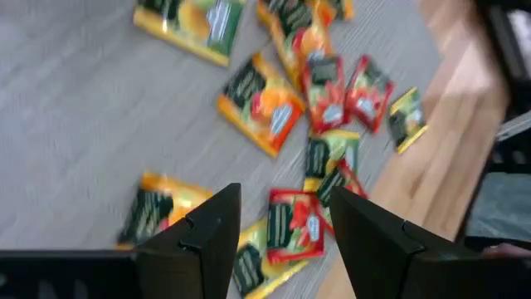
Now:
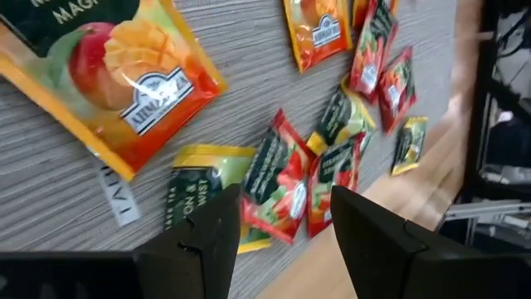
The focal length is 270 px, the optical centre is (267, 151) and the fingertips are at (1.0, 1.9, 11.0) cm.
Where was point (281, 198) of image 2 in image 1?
[299, 235]
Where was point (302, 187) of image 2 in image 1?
[313, 218]
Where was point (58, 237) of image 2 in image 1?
out of view
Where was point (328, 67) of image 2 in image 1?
[295, 134]
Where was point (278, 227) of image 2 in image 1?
[307, 251]
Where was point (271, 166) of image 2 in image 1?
[282, 222]
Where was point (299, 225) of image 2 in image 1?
[323, 241]
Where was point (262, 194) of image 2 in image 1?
[284, 242]
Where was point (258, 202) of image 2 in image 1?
[283, 247]
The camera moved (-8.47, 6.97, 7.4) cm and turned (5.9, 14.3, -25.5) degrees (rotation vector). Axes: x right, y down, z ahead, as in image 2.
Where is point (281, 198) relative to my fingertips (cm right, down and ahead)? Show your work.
Same point in image 1: (299, 235)
Lens distortion: small
Corrected for the turn = (299, 235) rotated by (-5.9, -14.3, 25.5) degrees = (185, 259)
Parallax in x = 185 − 281 = -96 px
Pixels from centre = 185 − 267 = -82 px
Depth = (focal length × move right − pixels from centre × move ahead) ÷ parallax = (270 × (-8.47) − (-82) × 7.4) ÷ (-96) = (-2286.9 − (-606.8)) ÷ (-96) = -1680.1 ÷ (-96) = 17.5 cm
Right of the camera = (x − centre x) × depth ÷ focal length = (281 − 267) × 17.5 ÷ 270 = 0.9 cm
Down from the camera = (y − centre y) × depth ÷ focal length = (198 − 151) × 17.5 ÷ 270 = 3.0 cm
From the fingertips = (right, down, depth) − fingertips = (0.9, 3.0, 17.5) − (1.0, 1.9, 11.0) = (-0.1, 1.1, 6.5) cm
Would closing now pinch that exact spot? no
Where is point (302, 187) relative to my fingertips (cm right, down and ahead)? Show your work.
Same point in image 1: (313, 218)
Lens distortion: small
Corrected for the turn = (313, 218) rotated by (-5.9, -14.3, 25.5) degrees = (207, 247)
Parallax in x = 207 − 302 = -95 px
Pixels from centre = 207 − 267 = -60 px
Depth = (focal length × move right − pixels from centre × move ahead) ÷ parallax = (270 × (-8.47) − (-60) × 7.4) ÷ (-95) = (-2286.9 − (-444)) ÷ (-95) = -1842.9 ÷ (-95) = 19.4 cm
Right of the camera = (x − centre x) × depth ÷ focal length = (302 − 267) × 19.4 ÷ 270 = 2.5 cm
Down from the camera = (y − centre y) × depth ÷ focal length = (187 − 151) × 19.4 ÷ 270 = 2.6 cm
From the fingertips = (right, down, depth) − fingertips = (2.5, 2.6, 19.4) − (1.0, 1.9, 11.0) = (1.5, 0.7, 8.4) cm
Would closing now pinch that exact spot? no
